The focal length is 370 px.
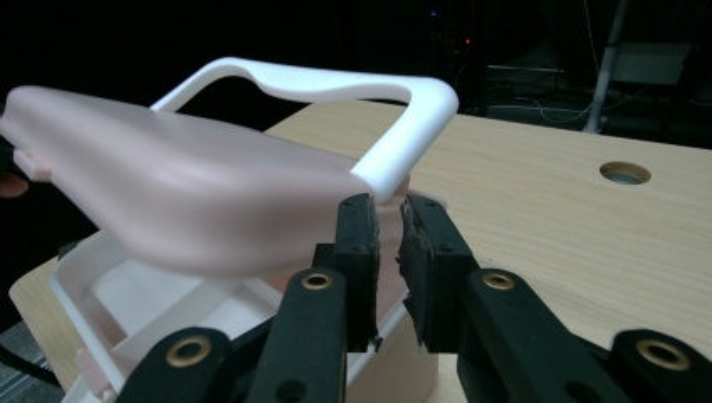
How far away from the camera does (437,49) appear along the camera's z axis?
1.718 m

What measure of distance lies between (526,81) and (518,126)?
1840 mm

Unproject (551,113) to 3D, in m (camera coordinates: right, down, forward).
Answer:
(0.988, -0.442, 1.829)

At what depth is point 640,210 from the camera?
37.2cm

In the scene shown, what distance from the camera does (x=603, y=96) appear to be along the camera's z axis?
1480mm

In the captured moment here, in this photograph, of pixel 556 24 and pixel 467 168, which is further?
pixel 556 24

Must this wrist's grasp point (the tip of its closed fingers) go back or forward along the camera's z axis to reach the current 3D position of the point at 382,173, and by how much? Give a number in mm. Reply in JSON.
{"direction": "forward", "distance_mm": 29}

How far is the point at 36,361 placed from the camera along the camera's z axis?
1.091 metres

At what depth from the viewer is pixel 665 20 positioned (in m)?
1.441

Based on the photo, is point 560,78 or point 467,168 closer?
point 467,168

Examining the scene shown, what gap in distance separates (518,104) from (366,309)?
7.027 ft

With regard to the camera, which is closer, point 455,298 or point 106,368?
point 455,298

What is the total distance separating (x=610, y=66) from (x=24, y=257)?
6.578ft

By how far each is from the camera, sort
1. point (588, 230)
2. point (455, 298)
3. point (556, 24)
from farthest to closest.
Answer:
point (556, 24), point (588, 230), point (455, 298)

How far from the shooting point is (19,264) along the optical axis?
91.9cm

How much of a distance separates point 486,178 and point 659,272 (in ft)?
0.644

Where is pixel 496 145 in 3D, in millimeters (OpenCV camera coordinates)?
(199, -79, 514)

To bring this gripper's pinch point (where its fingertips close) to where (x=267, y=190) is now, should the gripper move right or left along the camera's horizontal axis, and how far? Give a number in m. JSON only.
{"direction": "left", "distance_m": 0.033}

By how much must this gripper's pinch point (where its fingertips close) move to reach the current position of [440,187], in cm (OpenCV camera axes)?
(9.8, -2.4, 34.3)

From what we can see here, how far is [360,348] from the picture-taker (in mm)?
79

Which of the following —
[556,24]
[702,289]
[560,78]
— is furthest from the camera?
[560,78]

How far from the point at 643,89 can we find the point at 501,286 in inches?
83.58

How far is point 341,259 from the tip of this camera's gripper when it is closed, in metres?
0.039

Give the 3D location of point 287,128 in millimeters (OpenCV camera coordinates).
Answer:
(-123, -133, 669)

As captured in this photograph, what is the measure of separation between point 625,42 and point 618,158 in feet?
4.274

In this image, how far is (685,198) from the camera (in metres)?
0.375

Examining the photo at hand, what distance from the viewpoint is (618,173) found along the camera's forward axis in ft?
1.445
